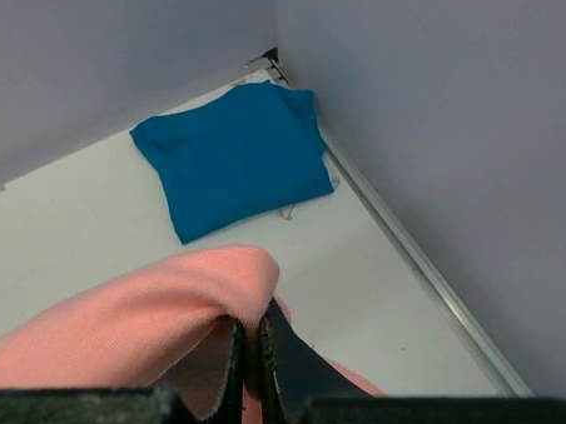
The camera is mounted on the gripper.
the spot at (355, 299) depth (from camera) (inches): 23.5
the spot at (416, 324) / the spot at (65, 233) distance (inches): 18.8
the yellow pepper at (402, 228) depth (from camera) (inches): no yellow pepper visible
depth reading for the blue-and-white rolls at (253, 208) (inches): can't see any blue-and-white rolls
